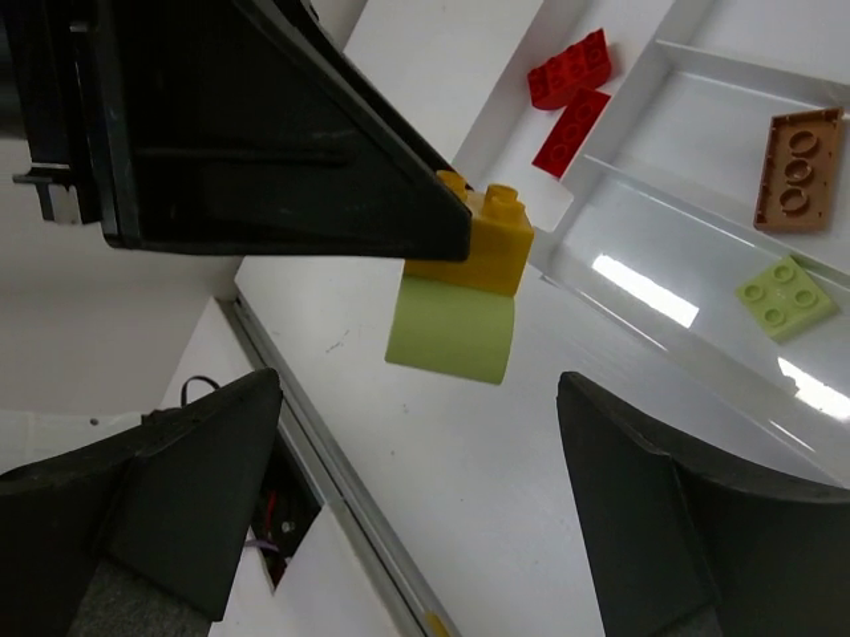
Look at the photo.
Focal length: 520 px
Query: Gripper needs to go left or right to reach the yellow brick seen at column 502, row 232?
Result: right
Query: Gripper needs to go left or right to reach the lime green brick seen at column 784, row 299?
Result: right
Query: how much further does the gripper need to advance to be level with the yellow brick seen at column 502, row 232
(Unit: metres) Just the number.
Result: 0.022
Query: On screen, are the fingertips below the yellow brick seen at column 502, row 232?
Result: yes
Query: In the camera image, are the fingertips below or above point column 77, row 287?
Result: below
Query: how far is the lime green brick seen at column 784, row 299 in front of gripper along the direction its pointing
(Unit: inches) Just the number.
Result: 3.7
